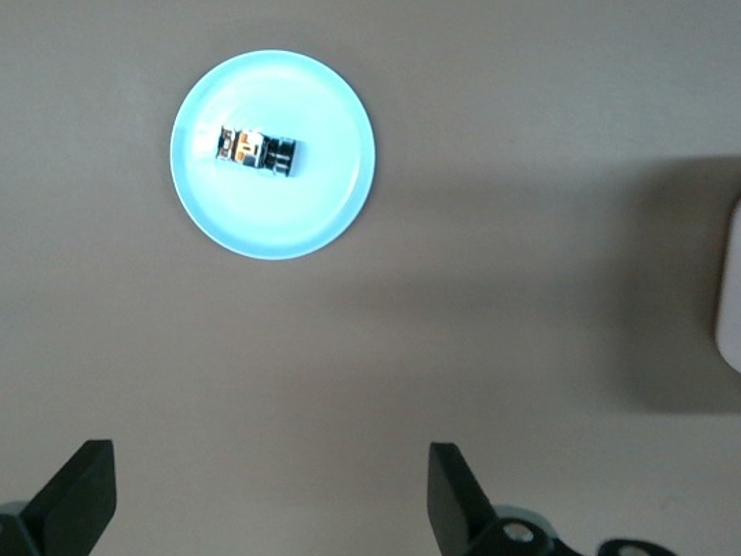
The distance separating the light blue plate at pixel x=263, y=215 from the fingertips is thirty-six centimetres.
